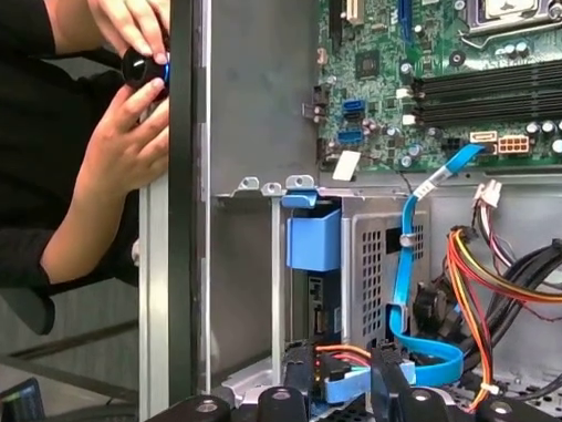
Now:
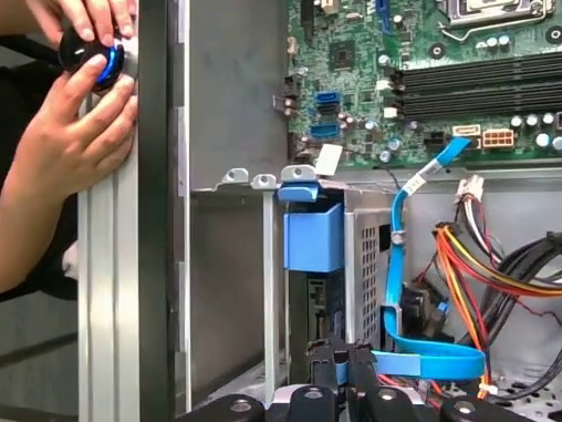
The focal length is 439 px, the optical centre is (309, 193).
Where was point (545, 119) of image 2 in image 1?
[561, 125]
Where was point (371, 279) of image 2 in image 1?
[374, 279]
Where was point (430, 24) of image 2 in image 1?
[451, 33]
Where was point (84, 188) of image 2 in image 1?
[143, 185]
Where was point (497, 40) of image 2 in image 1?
[514, 47]
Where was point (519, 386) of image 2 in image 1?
[532, 389]
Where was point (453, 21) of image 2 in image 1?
[472, 29]
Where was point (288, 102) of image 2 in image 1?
[317, 110]
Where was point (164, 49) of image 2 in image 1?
[189, 73]
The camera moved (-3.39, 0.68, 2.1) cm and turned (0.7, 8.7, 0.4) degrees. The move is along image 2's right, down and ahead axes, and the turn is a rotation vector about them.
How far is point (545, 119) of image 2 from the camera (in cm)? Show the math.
Same point in image 1: (561, 125)
Lens distortion: small
With the camera's turn undone = (561, 125) rotated by (-0.7, -8.7, -0.4) degrees = (478, 134)
Parallax in x = 478 - 545 = -67 px
Pixels from centre = 478 - 309 = 169 px
Depth = (focal length * move right - pixels from centre * move ahead) / parallax = (439 * (-3.39) - 169 * 2.1) / (-67) = (-1488.21 - 354.9) / (-67) = -1843.11 / (-67) = 27.5 cm
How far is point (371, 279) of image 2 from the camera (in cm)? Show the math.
Same point in image 1: (374, 279)
Lens distortion: small
With the camera's turn undone = (374, 279) rotated by (-0.7, -8.7, -0.4) degrees = (308, 283)
Parallax in x = 308 - 371 = -63 px
Pixels from centre = 308 - 309 = -1 px
Depth = (focal length * move right - pixels from centre * move ahead) / parallax = (439 * (-3.39) - (-1) * 2.1) / (-63) = (-1488.21 - (-2.1)) / (-63) = -1486.11 / (-63) = 23.6 cm
